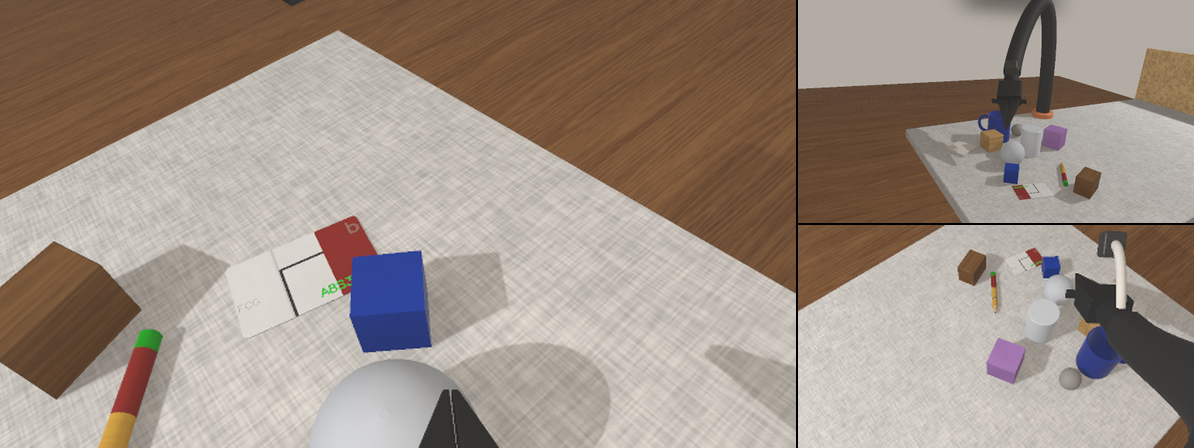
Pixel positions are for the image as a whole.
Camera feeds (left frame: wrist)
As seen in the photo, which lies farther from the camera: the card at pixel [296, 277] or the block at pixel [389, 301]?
the card
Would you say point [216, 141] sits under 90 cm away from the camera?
yes
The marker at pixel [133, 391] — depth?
25.8 cm
